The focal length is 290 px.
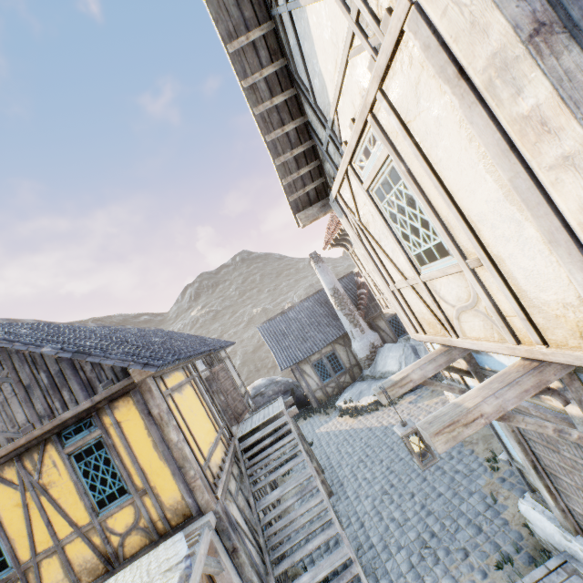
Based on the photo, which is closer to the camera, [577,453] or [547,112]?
[547,112]

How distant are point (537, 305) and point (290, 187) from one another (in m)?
4.32

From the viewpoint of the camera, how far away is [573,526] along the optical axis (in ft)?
12.9

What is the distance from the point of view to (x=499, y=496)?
20.2 feet

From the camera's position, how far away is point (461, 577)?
5137 mm

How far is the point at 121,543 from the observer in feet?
17.9

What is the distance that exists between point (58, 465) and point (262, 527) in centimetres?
463

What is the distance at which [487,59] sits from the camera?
1764mm

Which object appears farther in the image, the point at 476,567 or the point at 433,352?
the point at 476,567

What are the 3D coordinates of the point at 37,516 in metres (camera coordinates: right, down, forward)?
(-4.70, 4.18, 5.40)

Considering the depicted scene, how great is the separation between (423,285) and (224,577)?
6097 millimetres

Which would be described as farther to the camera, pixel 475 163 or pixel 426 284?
pixel 426 284

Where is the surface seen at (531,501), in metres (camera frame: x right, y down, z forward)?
(3.83, 3.35, 4.66)

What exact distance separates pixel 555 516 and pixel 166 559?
5968mm

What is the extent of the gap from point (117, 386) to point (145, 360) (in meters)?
0.90

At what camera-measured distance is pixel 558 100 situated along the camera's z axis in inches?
61.1

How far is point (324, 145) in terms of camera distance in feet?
16.1

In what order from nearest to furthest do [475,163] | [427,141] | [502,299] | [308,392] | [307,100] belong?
[475,163] < [427,141] < [502,299] < [307,100] < [308,392]

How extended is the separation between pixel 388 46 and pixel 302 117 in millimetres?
2937

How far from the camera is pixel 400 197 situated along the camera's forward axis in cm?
336

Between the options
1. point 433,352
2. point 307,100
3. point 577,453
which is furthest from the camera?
point 307,100

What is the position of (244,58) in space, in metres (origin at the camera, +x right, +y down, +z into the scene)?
(-0.70, -3.49, 4.38)

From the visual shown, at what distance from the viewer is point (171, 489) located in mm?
5668
